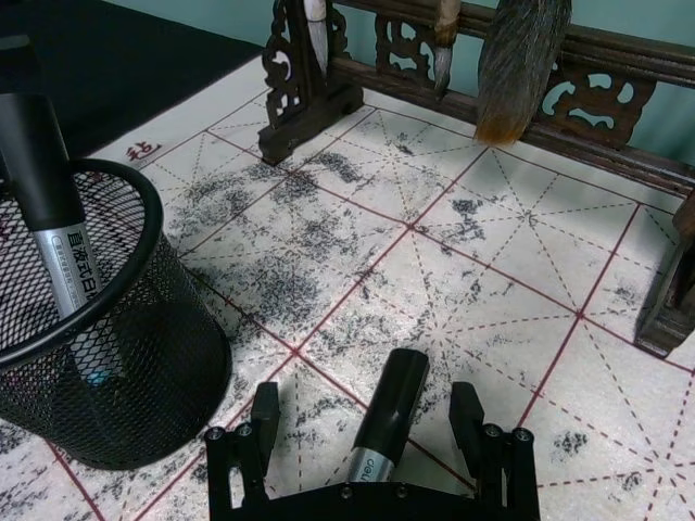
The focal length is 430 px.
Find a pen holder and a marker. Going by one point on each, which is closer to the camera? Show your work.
Pen holder: at (131, 370), depth ~ 14.2 cm
Marker: at (382, 440), depth ~ 16.4 cm
Depths: 14.2 < 16.4
Closer: pen holder
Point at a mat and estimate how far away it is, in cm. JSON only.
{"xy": [510, 272], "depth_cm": 22.7}
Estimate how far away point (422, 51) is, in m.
0.232
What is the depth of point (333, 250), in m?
0.246
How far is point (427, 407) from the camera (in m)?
0.186
